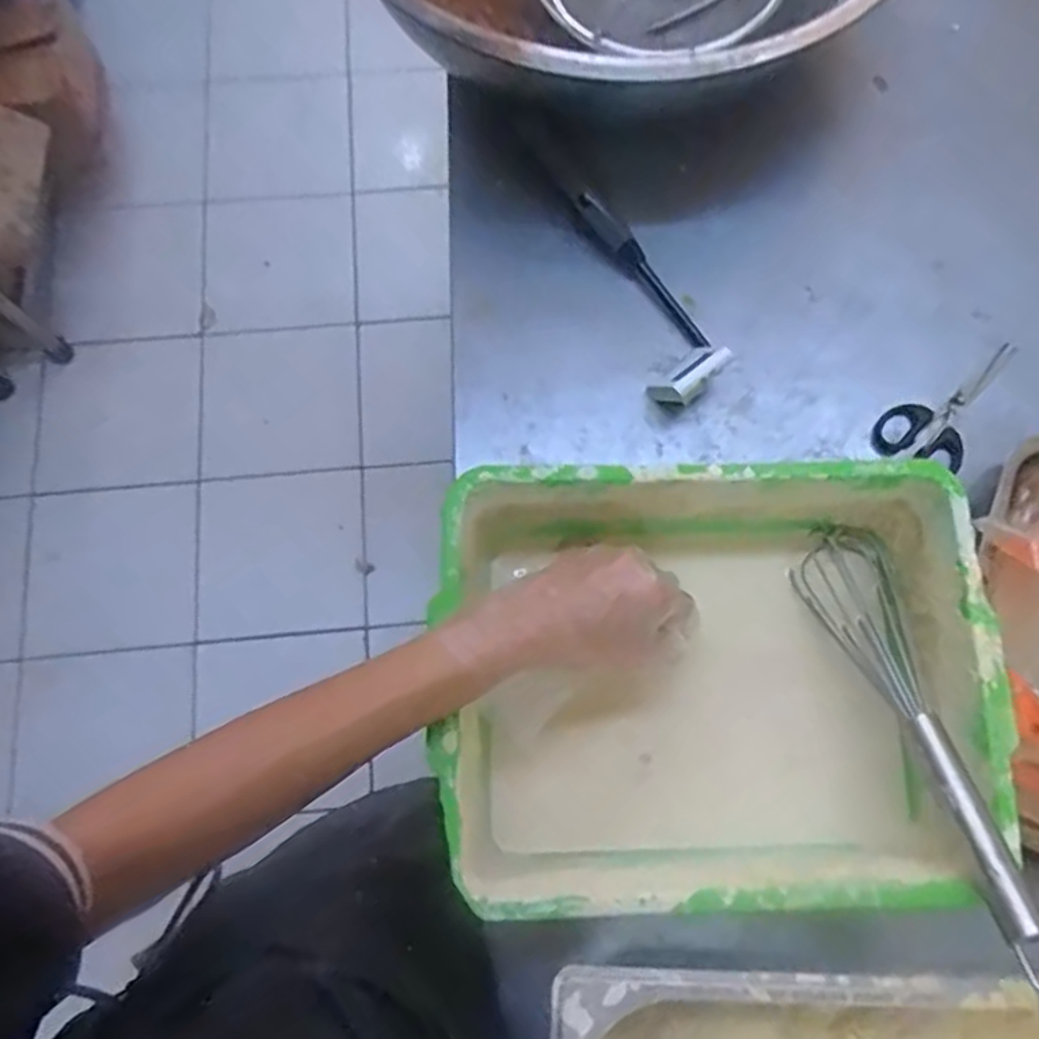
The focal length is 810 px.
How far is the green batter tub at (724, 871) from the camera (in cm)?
54.9
